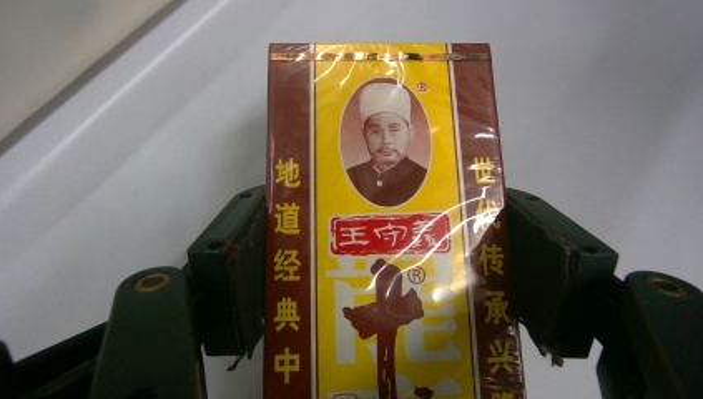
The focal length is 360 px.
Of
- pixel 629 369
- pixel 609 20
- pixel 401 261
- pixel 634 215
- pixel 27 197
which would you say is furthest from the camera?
pixel 609 20

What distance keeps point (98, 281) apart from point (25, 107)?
59 millimetres

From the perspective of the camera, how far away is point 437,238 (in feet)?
0.254

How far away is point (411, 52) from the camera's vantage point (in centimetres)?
8.6

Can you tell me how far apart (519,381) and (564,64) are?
137 mm

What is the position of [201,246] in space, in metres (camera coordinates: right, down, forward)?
(-0.027, 0.008, 0.064)

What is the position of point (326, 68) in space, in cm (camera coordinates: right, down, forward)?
(-0.6, -3.1, 8.4)

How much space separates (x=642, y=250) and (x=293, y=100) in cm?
13.6

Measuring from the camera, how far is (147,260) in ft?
0.366

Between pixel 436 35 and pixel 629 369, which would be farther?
pixel 436 35

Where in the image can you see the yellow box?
[389,233]

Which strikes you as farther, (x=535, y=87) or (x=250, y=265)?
(x=535, y=87)

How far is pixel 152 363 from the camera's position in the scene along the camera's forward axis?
45mm

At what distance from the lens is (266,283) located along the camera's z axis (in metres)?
0.074

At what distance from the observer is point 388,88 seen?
0.084 m

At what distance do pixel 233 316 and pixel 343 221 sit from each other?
28 mm

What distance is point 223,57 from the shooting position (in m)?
0.136

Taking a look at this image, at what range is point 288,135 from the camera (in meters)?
0.081
